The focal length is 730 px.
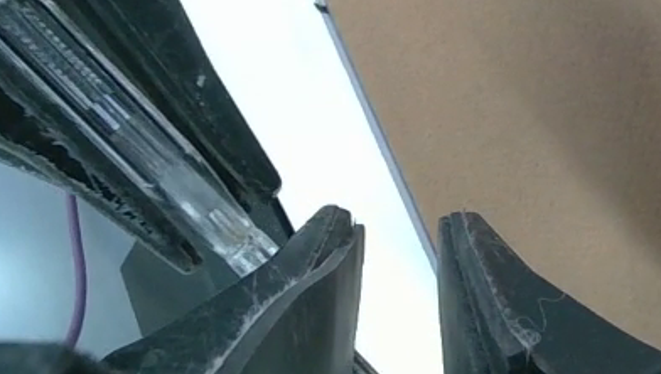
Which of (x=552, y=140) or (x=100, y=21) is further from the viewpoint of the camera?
(x=552, y=140)

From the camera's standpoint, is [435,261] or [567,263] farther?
[435,261]

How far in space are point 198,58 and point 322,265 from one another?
0.044 meters

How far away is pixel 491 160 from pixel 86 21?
5.94 inches

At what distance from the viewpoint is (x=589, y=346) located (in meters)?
0.076

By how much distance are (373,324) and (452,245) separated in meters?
0.188

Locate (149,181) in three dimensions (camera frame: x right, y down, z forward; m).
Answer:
(-0.031, -0.001, 0.133)

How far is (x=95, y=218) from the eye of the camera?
502 millimetres

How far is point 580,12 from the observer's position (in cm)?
21.7

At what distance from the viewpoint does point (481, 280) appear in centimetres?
10.0

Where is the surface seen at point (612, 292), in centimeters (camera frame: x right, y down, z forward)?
(8.0, 3.0, 20.3)

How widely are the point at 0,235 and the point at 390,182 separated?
44.9 centimetres

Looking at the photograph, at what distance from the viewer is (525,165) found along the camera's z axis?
9.02 inches

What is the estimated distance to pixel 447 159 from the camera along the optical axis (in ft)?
0.832

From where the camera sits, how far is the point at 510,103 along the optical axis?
0.773 feet

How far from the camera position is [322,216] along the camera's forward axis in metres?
0.137

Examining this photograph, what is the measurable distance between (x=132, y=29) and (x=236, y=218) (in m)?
0.038

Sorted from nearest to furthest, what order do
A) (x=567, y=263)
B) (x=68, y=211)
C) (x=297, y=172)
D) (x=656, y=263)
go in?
(x=656, y=263) < (x=567, y=263) < (x=297, y=172) < (x=68, y=211)

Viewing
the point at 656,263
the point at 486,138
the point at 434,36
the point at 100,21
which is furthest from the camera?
the point at 434,36

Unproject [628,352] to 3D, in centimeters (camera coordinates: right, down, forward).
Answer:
(3.1, 1.7, 7.4)

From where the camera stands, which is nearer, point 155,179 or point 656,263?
point 155,179

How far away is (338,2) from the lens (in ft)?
1.002

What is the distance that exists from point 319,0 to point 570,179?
15.3cm
